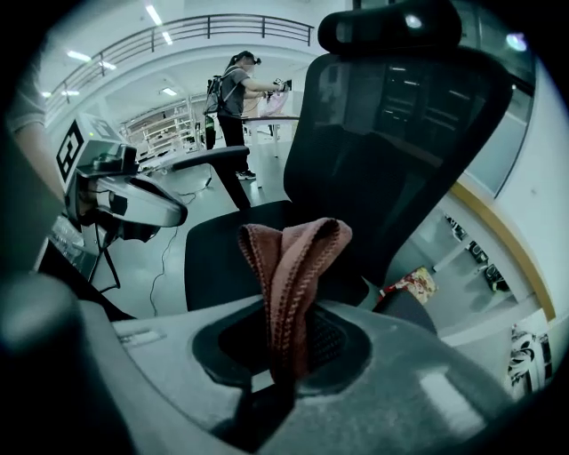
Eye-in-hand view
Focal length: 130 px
**Tell me the distance between the cloth at column 293, row 259 and the surface at column 264, row 254.**
It comes to 2.1 cm.

**Tell me the distance between the surface at column 217, row 153 and the surface at column 169, row 235.**
It comes to 114.1 cm.

**Tell me the distance between the surface at column 290, row 129 and the surface at column 191, row 259.**
It comes to 447.7 cm.

**Tell me the distance between the surface at column 257, row 258 and the surface at column 299, row 139.**
It comes to 44.1 cm.

**From this vantage point, how far off is the surface at column 264, row 254?**
Depth: 8.9 cm.

